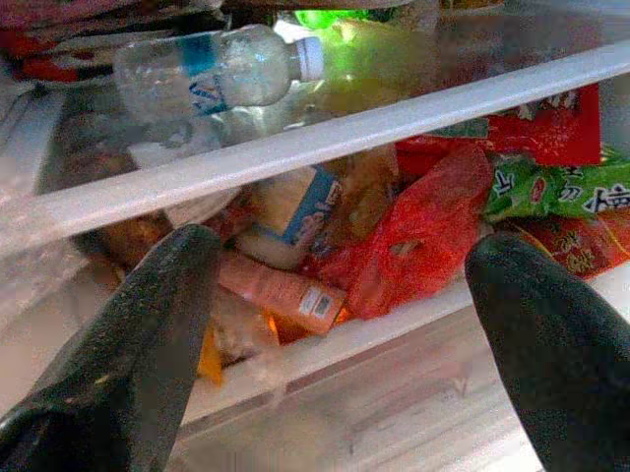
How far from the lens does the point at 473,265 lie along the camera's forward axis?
0.317ft

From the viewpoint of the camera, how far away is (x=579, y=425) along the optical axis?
6.5cm

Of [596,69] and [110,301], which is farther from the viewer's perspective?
[596,69]

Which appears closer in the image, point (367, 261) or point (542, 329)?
point (542, 329)

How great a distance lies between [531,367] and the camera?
0.08 m

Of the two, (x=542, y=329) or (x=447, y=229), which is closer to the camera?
(x=542, y=329)

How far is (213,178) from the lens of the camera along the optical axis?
0.20 meters

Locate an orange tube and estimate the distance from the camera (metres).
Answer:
(281, 290), 0.363 metres

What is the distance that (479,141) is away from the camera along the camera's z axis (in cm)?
36.7

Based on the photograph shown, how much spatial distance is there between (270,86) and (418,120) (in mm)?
117

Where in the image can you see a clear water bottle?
(212,69)

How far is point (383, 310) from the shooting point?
1.267ft

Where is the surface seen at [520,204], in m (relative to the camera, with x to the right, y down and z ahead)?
(0.190, -0.029, 0.378)

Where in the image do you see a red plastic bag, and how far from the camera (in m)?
(413, 236), 0.360 m

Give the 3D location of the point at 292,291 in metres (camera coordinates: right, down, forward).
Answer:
(-0.024, 0.052, 0.364)

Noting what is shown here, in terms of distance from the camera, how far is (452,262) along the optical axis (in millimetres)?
361

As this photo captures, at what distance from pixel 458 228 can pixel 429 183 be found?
49 millimetres

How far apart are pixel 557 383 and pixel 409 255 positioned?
304mm

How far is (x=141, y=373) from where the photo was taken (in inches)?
2.35

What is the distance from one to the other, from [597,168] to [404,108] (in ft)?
0.85
